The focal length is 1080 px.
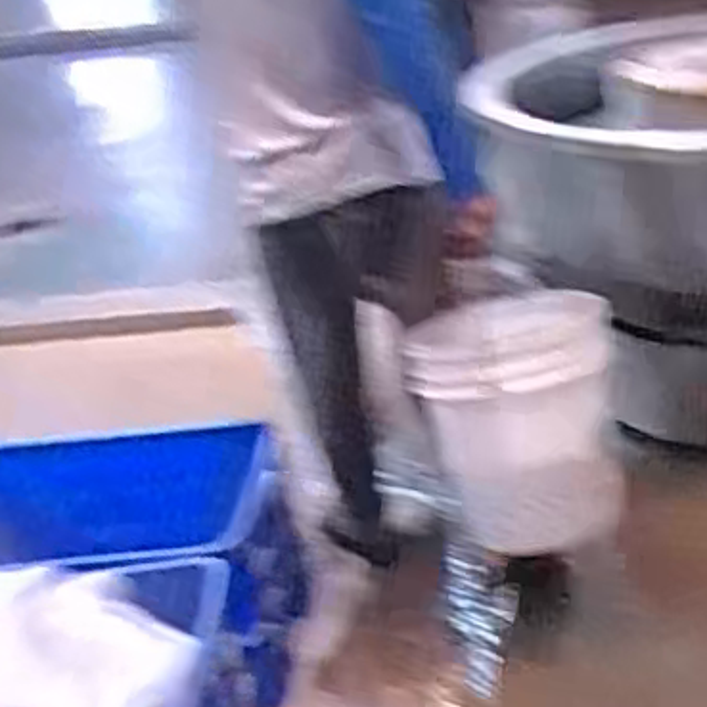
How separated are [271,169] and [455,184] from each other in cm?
29.0

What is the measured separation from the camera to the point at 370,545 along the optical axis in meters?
2.20

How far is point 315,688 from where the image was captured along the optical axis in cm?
186.2

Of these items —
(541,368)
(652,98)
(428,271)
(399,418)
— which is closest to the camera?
(541,368)

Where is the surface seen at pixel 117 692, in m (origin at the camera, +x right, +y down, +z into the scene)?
(-0.300, 0.439, 1.433)

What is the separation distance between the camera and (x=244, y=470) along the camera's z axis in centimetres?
174.9

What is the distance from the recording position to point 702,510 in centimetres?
184.4

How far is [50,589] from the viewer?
61.18 inches

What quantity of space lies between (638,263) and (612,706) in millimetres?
815

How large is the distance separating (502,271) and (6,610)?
1084 millimetres

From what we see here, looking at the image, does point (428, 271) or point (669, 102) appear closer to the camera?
point (428, 271)

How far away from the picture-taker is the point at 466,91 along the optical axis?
219.6 cm

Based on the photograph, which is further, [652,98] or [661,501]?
[652,98]

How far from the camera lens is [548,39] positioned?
2.71 meters

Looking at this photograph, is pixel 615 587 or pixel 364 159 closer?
pixel 364 159

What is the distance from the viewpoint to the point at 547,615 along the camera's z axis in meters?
1.96

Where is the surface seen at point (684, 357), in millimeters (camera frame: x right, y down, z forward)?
(644, 6, 2038)

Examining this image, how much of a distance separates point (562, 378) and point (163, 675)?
0.69 meters

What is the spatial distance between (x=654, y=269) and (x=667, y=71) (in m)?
0.46

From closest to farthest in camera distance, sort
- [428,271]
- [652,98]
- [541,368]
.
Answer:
[541,368], [428,271], [652,98]

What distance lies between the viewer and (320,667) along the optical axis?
1913mm

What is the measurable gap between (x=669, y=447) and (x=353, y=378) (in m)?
0.70

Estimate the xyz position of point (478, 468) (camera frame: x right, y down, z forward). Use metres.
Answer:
(0.205, 0.189, 1.756)
